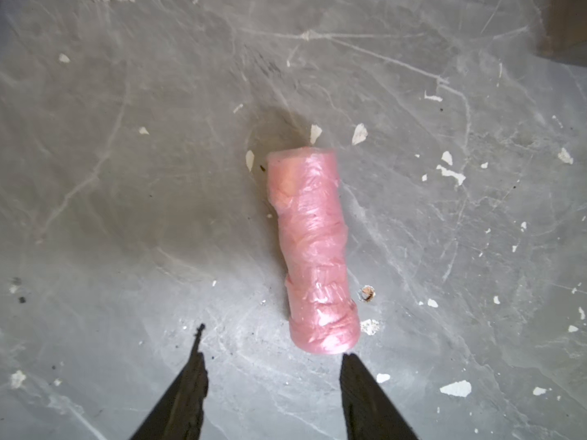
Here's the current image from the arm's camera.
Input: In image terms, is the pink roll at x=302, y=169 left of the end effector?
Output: No
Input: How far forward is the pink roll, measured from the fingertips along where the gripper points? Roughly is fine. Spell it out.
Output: Sixty-three millimetres
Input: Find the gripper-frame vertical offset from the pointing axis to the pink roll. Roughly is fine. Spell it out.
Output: Up by forty-seven millimetres
